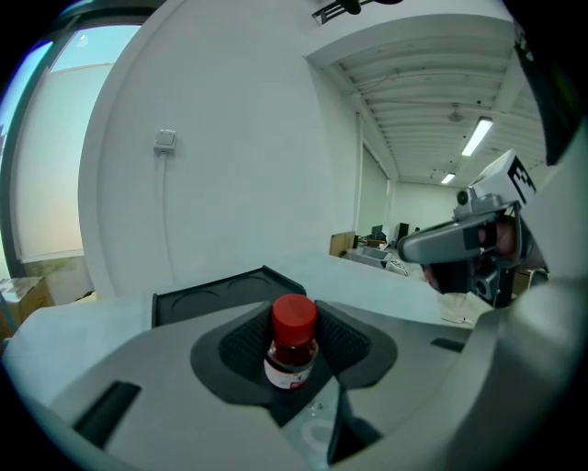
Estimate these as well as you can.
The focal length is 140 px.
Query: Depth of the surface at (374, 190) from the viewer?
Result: Roughly 278.3 cm
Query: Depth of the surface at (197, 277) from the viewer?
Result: Roughly 56.7 cm
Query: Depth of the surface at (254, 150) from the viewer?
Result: Roughly 66.2 cm
